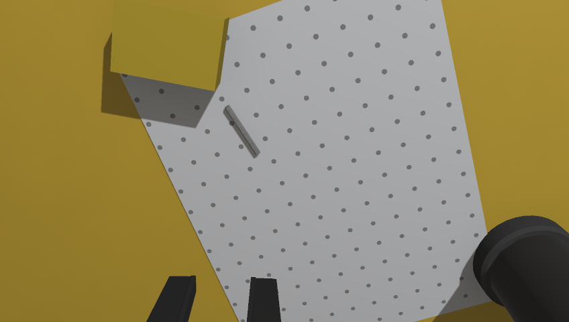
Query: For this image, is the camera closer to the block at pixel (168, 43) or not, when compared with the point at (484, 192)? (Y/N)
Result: Y
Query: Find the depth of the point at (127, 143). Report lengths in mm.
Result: That's 363mm.
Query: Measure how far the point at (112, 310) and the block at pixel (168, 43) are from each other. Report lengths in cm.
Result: Estimated: 27.6cm.
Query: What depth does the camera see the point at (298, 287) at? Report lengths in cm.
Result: Roughly 41.6cm.
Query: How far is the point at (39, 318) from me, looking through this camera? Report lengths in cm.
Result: Depth: 42.9cm.
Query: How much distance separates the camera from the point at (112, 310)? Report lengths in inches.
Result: About 16.8in.
